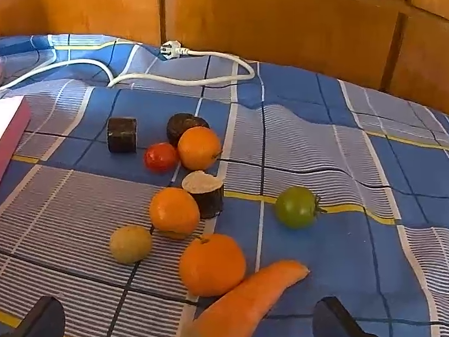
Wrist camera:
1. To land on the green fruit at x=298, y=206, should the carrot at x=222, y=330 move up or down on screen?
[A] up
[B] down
A
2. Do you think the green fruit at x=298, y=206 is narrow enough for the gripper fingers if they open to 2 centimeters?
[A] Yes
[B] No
B
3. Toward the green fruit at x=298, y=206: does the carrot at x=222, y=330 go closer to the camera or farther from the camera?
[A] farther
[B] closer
A
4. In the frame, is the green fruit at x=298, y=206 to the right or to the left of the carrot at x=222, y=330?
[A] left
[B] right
B
